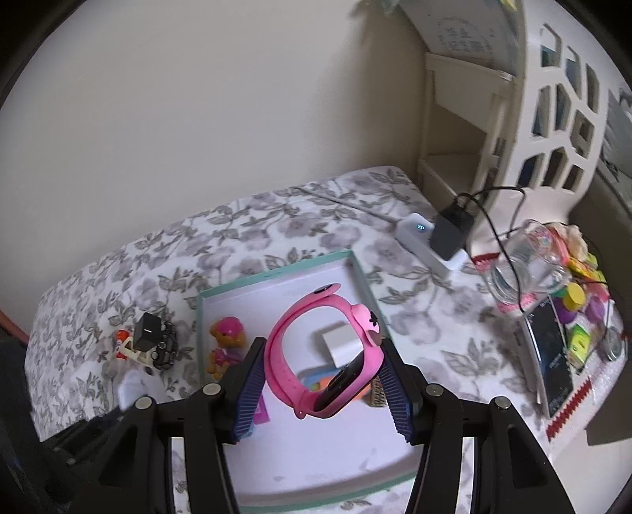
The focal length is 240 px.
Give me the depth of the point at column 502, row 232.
0.334 m
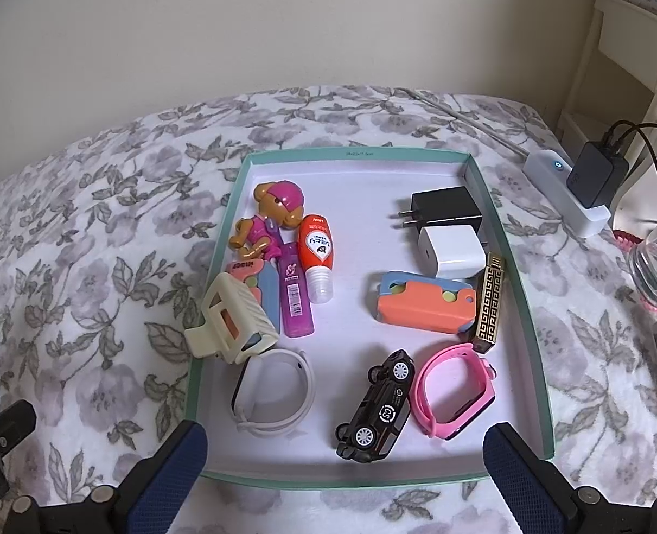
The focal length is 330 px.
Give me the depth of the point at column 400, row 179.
0.328 m
